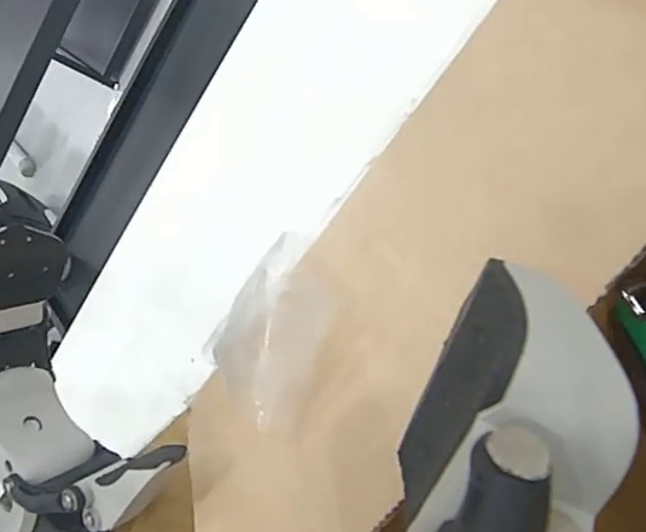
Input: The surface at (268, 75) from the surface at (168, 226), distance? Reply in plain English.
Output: The vector from the surface at (268, 75) to the surface at (168, 226) has a length of 16.6 cm.
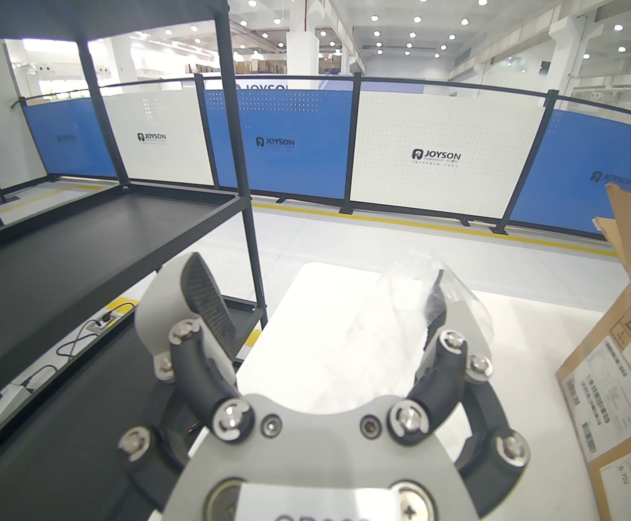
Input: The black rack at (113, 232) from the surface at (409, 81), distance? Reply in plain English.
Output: The vector from the black rack at (113, 232) to the surface at (409, 81) has a length of 224.2 cm.
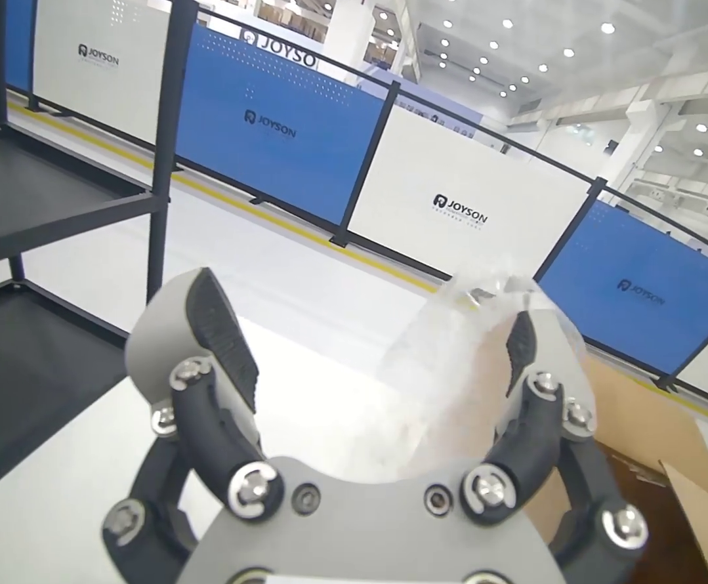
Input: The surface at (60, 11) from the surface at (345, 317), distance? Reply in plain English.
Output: The vector from the surface at (60, 11) to the surface at (345, 317) has a length of 304.7 cm.
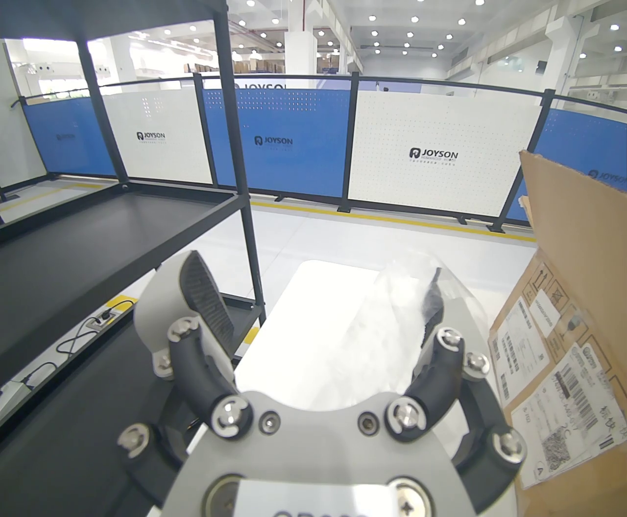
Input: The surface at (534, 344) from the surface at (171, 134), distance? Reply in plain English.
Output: The vector from the surface at (534, 344) to the surface at (171, 134) has a length of 314.0 cm.
